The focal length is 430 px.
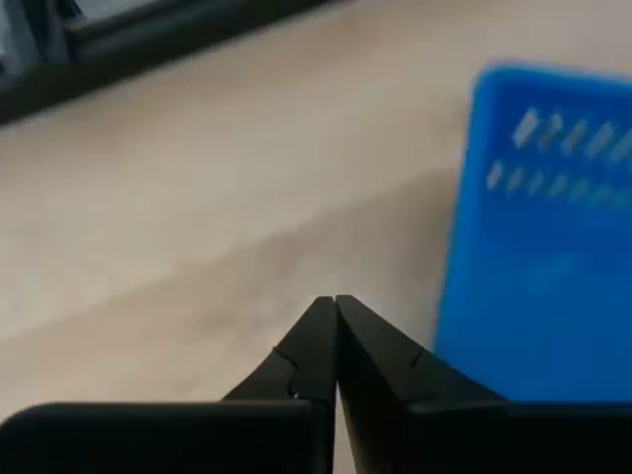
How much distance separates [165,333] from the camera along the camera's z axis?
0.156 meters

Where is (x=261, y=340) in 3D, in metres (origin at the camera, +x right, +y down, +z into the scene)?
(-0.020, 0.038, 0.154)

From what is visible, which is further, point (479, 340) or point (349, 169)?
point (349, 169)

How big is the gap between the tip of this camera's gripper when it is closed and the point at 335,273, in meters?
0.052

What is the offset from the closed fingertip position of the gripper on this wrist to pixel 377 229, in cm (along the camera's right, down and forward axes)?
(1.7, -2.3, 5.6)

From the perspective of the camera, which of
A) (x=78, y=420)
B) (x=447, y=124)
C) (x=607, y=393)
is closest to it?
(x=78, y=420)

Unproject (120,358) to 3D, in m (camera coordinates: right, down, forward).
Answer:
(-0.072, 0.045, 0.154)

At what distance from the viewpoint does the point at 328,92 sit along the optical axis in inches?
7.32

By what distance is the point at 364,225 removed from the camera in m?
0.167

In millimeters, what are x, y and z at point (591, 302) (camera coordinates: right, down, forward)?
(98, 23, 154)

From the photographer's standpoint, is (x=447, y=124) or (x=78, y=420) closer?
(x=78, y=420)

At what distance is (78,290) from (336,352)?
0.129 metres

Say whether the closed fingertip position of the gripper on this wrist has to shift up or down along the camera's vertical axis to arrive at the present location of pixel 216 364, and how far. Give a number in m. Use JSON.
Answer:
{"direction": "down", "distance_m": 0.026}

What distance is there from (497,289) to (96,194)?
0.162m

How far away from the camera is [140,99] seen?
0.189 metres

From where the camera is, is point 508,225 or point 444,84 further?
point 444,84

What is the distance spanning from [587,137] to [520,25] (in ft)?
0.278

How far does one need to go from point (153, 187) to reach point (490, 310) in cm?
13.9

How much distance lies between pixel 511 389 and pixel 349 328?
0.296ft

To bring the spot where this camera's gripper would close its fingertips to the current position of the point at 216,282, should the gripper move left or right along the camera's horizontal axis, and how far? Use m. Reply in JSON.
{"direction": "left", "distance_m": 0.044}

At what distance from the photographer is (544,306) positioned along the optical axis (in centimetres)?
15.4

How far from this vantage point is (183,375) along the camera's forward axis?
0.151m

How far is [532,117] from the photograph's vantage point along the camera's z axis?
131 millimetres

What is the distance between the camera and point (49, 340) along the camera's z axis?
0.157 m

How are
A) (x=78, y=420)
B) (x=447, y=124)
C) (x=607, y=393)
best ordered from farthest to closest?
(x=447, y=124), (x=607, y=393), (x=78, y=420)

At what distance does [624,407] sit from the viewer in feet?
0.119

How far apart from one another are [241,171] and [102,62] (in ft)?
0.264
